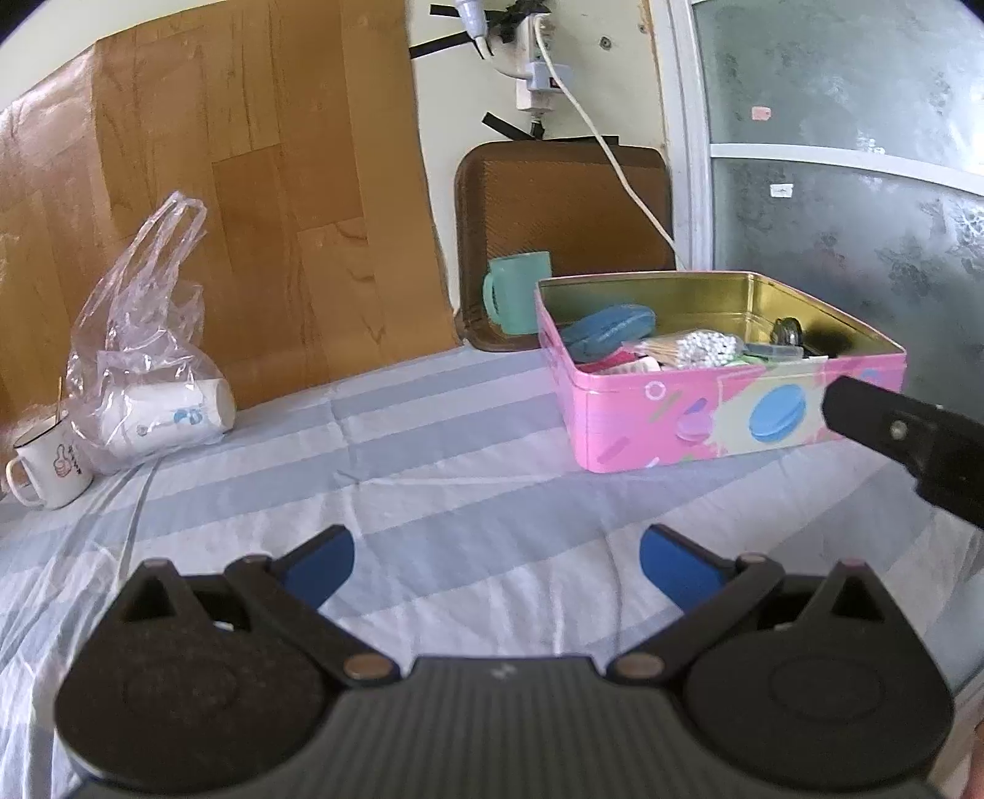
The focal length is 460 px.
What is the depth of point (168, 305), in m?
0.41
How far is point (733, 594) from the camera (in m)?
0.08
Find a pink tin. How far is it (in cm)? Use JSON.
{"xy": [623, 423], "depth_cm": 29.4}
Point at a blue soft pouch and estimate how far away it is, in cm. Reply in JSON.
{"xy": [599, 334], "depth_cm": 48.3}
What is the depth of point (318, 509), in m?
0.31
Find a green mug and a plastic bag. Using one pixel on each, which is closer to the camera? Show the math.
Green mug: at (510, 281), depth ~ 56.8 cm
Plastic bag: at (145, 395), depth ~ 37.5 cm
Comparison: 37.5 < 56.8
Closer to the camera: plastic bag
